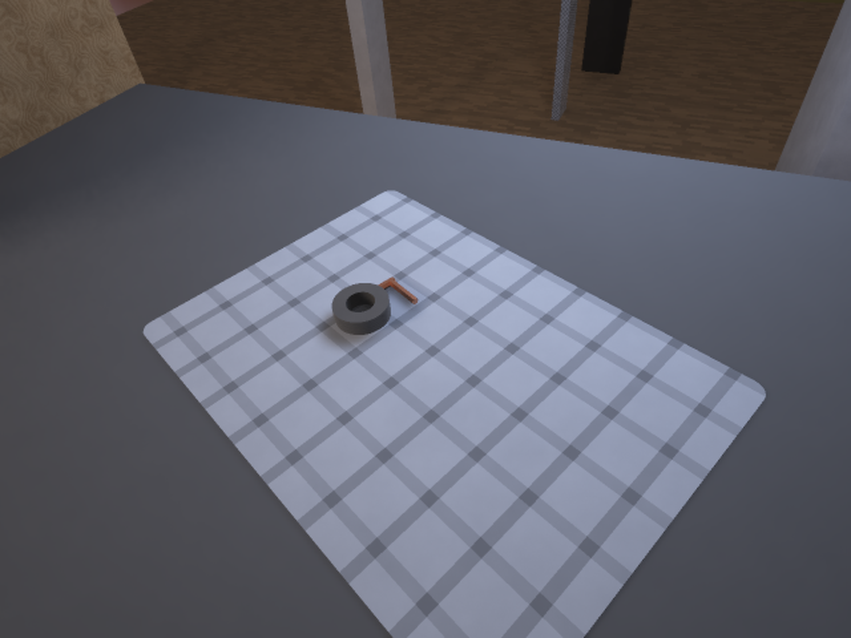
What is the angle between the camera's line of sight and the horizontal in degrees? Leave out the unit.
45

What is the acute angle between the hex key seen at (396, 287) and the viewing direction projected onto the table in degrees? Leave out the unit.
35

